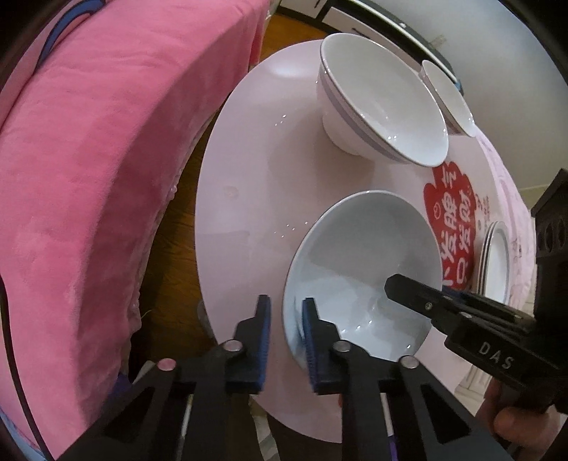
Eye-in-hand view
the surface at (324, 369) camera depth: 0.08 m
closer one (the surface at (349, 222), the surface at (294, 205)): the surface at (349, 222)
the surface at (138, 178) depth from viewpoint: 0.32 m
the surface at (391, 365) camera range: 0.08 m
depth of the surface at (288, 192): 0.17 m
